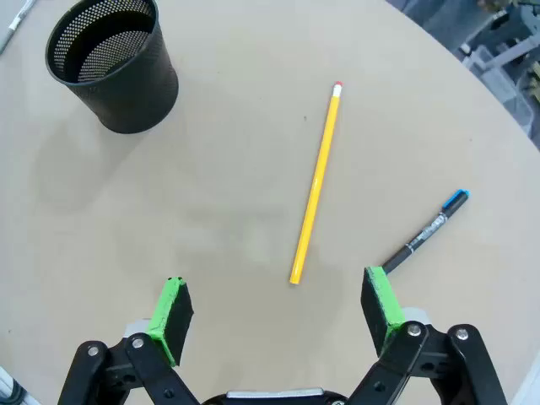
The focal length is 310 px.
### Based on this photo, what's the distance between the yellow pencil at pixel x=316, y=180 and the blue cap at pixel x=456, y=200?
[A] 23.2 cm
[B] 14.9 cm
[B] 14.9 cm

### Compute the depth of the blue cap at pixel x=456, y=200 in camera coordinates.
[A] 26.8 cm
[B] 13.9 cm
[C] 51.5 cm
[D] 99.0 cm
[A] 26.8 cm

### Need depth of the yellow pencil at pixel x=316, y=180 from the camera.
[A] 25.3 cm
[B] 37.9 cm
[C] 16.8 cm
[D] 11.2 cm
[A] 25.3 cm

